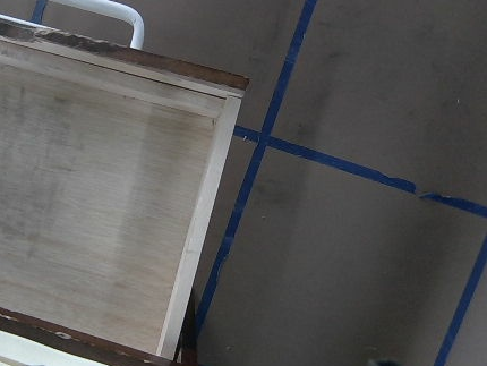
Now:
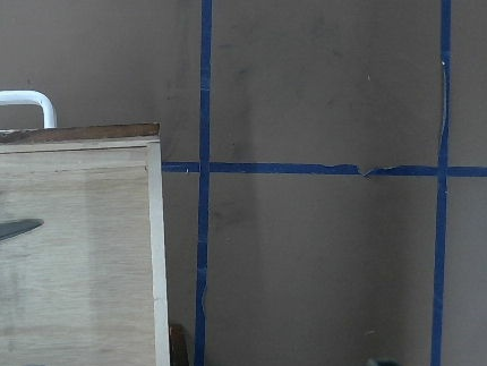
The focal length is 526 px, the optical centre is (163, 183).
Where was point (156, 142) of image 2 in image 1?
[238, 97]
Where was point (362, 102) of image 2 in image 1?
[443, 123]
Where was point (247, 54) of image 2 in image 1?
[343, 39]
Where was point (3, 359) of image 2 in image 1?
[20, 263]
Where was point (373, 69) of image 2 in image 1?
[465, 93]
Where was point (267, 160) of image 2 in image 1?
[328, 151]
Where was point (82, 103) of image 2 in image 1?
[162, 37]
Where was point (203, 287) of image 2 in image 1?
[224, 255]
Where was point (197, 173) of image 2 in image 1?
[254, 143]
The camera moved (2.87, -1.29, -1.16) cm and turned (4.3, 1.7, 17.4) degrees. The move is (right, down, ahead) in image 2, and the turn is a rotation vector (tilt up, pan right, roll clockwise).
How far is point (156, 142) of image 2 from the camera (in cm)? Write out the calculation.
Same point in image 1: (238, 97)
Lens distortion: small
Corrected for the turn = (238, 97) rotated by (-4.3, -1.7, -17.4) degrees = (199, 121)
Parallax in x = 199 - 156 = 43 px
Pixels from centre = 199 - 163 = 36 px
Depth = (focal length × move right - pixels from centre × move ahead) / parallax = (526 × 2.87 - 36 × (-1.16)) / 43 = (1509.62 - (-41.76)) / 43 = 1551.38 / 43 = 36.1 cm
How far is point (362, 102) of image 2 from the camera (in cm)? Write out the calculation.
Same point in image 1: (443, 123)
Lens distortion: small
Corrected for the turn = (443, 123) rotated by (-4.3, -1.7, -17.4) degrees = (397, 86)
Parallax in x = 397 - 362 = 35 px
Pixels from centre = 397 - 163 = 234 px
Depth = (focal length × move right - pixels from centre × move ahead) / parallax = (526 × 2.87 - 234 × (-1.16)) / 35 = (1509.62 - (-271.44)) / 35 = 1781.06 / 35 = 50.9 cm
